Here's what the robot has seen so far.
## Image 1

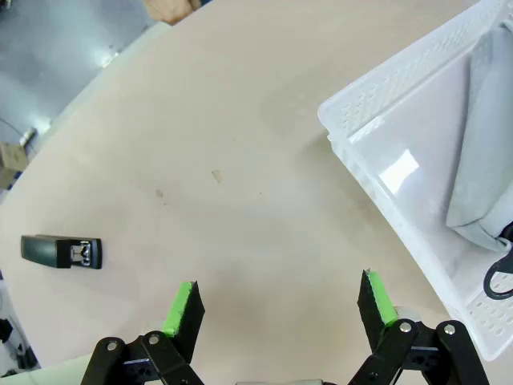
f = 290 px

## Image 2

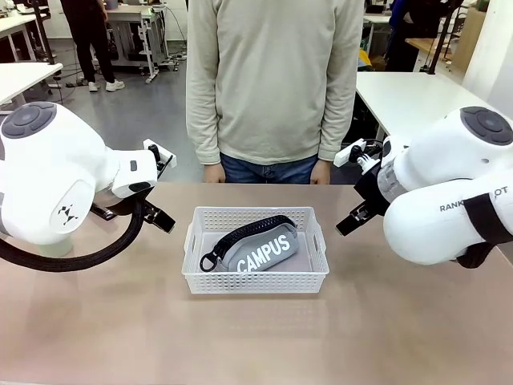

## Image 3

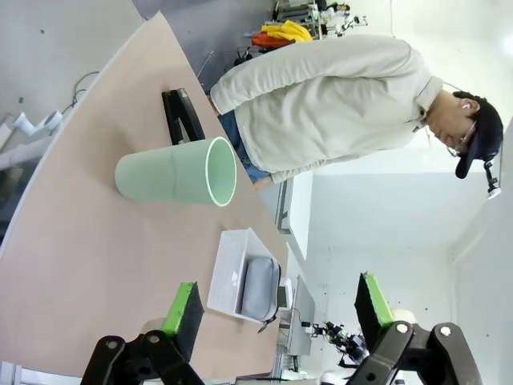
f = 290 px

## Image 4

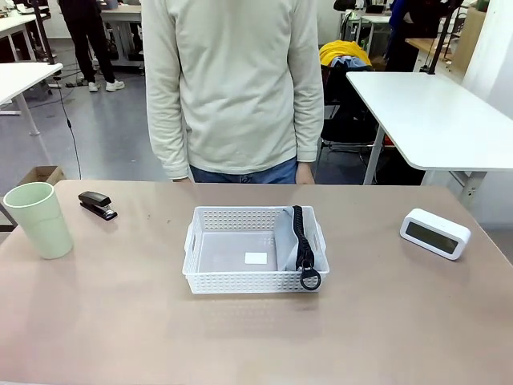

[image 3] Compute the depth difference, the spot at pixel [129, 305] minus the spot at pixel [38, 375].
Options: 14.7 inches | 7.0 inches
7.0 inches
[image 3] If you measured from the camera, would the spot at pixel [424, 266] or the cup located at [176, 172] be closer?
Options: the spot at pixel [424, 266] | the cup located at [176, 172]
the cup located at [176, 172]
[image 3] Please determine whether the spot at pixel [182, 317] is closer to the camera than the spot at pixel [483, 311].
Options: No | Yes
Yes
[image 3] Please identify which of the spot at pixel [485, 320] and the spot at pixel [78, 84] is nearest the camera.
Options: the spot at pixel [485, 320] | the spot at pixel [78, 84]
the spot at pixel [78, 84]
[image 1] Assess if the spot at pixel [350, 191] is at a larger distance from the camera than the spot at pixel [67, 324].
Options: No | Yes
No
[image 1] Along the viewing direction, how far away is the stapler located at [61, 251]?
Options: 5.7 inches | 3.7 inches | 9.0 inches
9.0 inches
